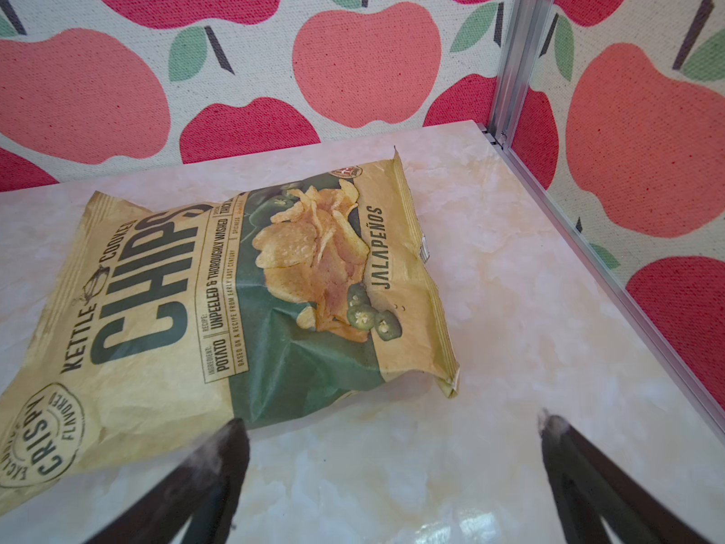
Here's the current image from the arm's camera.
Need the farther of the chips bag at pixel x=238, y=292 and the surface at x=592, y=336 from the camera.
the surface at x=592, y=336
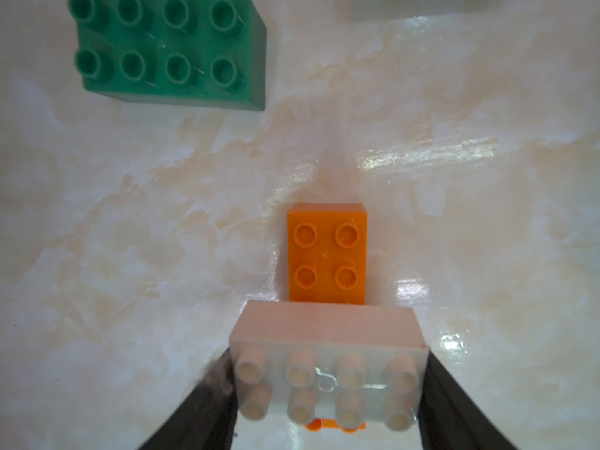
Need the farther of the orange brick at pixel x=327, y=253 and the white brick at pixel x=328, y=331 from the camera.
the orange brick
